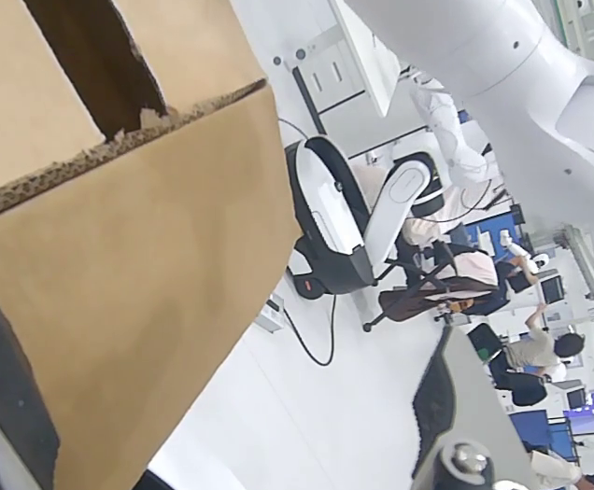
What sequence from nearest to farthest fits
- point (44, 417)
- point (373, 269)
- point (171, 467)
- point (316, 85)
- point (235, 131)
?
point (44, 417), point (235, 131), point (171, 467), point (373, 269), point (316, 85)

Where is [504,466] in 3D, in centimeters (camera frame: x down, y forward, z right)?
(4.1, 8.4, 3.9)

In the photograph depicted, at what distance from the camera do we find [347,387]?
7.716 feet

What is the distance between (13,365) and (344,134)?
3231mm

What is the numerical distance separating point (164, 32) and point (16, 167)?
150mm

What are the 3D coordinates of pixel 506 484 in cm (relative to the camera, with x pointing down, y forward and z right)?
(4.3, 8.0, 3.7)

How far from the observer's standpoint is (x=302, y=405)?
6.217 ft

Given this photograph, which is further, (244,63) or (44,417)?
(244,63)

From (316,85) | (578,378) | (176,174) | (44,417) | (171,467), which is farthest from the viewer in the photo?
(578,378)

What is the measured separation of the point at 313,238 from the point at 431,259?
109.2cm

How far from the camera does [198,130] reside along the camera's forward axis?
0.224 m

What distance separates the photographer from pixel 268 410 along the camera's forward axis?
1660 millimetres

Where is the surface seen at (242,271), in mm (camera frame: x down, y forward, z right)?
(15, 251, -30)

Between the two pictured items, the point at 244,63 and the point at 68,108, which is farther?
the point at 244,63

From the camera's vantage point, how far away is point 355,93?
307.4 centimetres

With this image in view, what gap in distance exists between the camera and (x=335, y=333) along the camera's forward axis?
2.440 m

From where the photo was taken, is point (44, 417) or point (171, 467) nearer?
point (44, 417)

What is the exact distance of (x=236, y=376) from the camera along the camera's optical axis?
155.7 centimetres

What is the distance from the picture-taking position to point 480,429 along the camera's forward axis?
0.295 ft

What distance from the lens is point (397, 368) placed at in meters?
3.130

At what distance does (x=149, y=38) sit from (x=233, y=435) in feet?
4.660

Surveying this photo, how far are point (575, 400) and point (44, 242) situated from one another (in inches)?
275.63

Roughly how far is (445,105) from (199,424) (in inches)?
53.96
